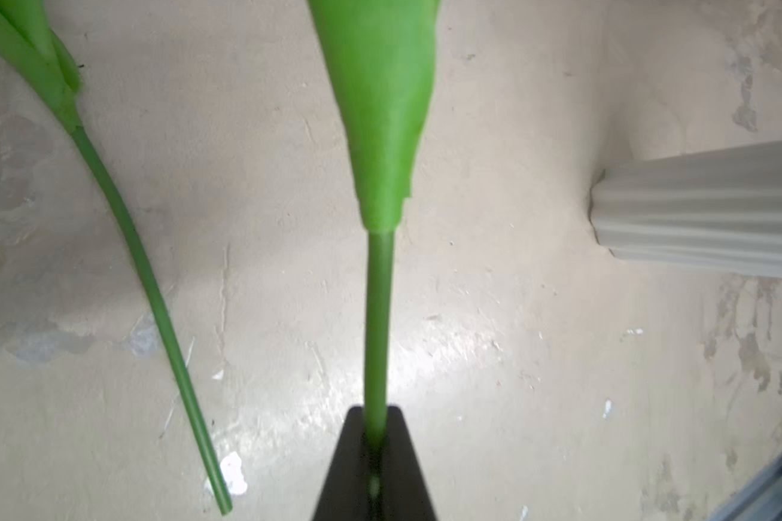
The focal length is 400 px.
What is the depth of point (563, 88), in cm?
25.0
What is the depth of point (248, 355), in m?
0.179
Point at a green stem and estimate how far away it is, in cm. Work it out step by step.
Pixel: (381, 243)
Edge pixels: (374, 451), (381, 233)
Size in pixels = √((381 − 374)² + (451 − 233)²) = 218 px
Physical size ≈ 4.1 cm
Depth = focal length × physical size / size in pixels = 400 × 4.1 / 218 = 7.5 cm
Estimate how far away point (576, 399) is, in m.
0.246
